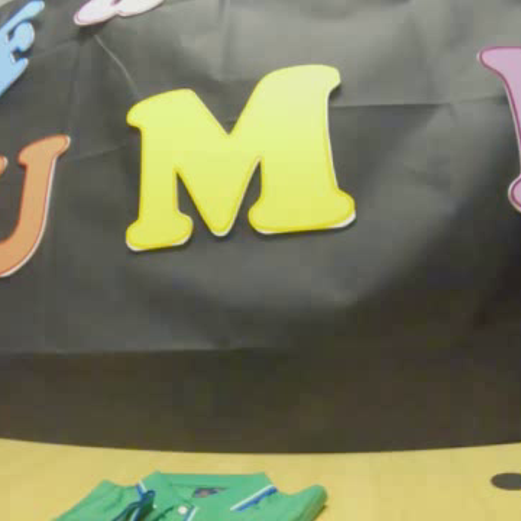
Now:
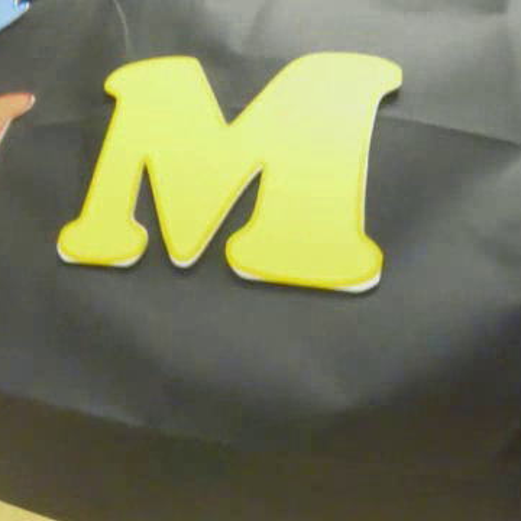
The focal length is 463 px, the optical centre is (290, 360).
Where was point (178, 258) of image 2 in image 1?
[217, 230]
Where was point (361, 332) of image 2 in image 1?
[350, 251]
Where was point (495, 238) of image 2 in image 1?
[428, 173]
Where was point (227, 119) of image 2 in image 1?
[227, 130]
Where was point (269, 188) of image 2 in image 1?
[268, 172]
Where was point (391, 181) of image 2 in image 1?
[348, 150]
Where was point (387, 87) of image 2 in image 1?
[331, 86]
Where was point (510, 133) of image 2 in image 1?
[425, 98]
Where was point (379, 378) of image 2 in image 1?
[371, 281]
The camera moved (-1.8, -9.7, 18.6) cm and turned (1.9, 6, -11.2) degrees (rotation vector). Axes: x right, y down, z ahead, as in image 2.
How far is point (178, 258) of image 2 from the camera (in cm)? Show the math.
In image 1: (217, 230)
Lens distortion: too large to triangulate
Estimated depth ≈ 44.0 cm
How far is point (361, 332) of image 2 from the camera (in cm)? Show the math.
In image 1: (350, 251)
Lens distortion: too large to triangulate
Estimated depth ≈ 40.7 cm
